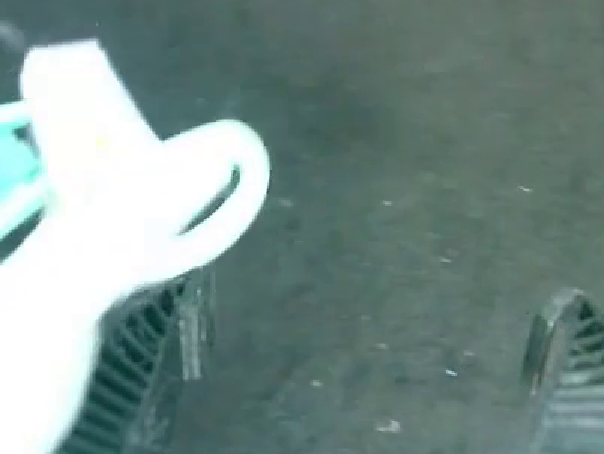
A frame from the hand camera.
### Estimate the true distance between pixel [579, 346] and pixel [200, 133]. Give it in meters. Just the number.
0.110

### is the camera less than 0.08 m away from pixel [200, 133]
no

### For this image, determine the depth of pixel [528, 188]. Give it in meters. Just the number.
0.181

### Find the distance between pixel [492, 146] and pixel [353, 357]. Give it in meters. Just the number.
0.066

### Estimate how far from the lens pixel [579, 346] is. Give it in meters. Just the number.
0.108

